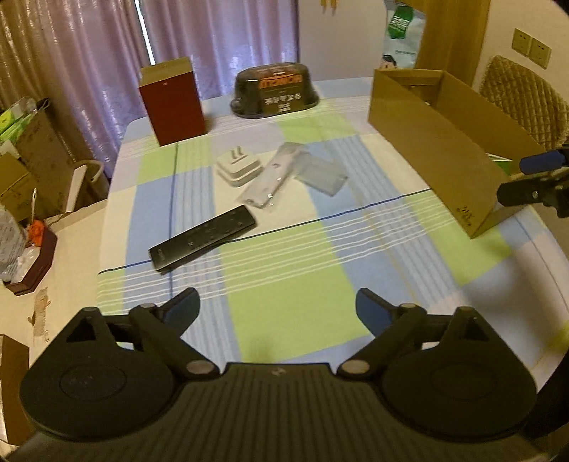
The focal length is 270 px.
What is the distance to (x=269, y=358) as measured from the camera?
258mm

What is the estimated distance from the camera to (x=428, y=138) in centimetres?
35.8

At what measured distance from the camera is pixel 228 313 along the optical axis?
29.2cm

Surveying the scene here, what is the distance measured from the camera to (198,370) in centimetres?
5.9

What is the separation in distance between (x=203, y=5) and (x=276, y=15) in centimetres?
39.3

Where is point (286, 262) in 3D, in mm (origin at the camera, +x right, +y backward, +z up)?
(9, -331, -44)

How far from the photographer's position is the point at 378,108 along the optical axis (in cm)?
46.4

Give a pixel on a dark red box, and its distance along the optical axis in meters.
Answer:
[173,103], 0.433 meters

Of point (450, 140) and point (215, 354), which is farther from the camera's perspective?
point (450, 140)

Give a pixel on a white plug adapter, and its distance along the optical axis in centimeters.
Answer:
[238,168], 40.3 centimeters

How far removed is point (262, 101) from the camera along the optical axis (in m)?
0.515

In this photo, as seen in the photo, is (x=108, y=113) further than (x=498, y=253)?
Yes

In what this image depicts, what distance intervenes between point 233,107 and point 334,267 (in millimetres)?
426

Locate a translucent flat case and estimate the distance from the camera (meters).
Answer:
[322, 174], 0.420 meters

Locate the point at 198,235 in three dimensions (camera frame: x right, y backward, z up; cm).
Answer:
(-10.8, -34.4, -1.2)

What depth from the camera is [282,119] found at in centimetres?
52.9

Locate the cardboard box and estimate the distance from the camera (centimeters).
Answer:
[441,142], 33.3 centimeters

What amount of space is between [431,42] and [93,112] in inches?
65.44

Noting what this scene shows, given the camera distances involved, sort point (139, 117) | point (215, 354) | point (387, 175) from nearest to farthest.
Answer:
point (215, 354)
point (387, 175)
point (139, 117)

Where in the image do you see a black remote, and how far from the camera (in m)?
[203,239], 0.341 m

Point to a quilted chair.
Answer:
[523,103]

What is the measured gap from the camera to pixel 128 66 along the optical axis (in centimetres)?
106.4

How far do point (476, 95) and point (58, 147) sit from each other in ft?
5.100
